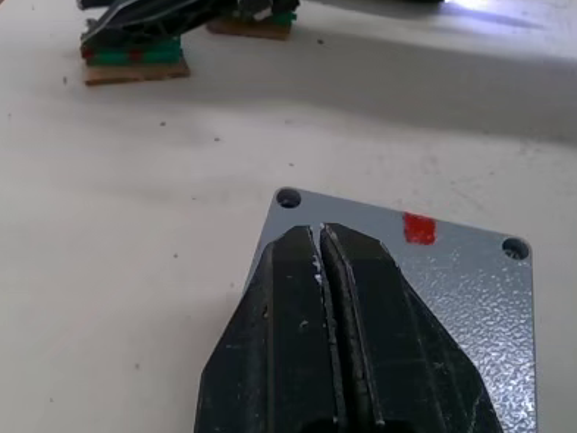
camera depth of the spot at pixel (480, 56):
301mm.
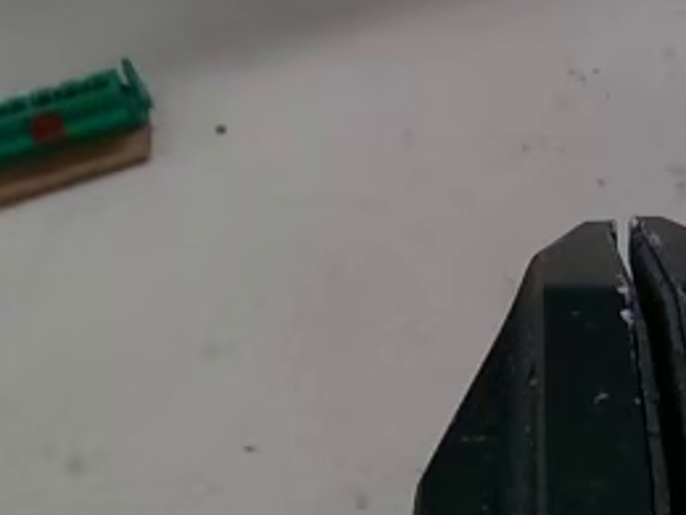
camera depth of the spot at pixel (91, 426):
224mm.
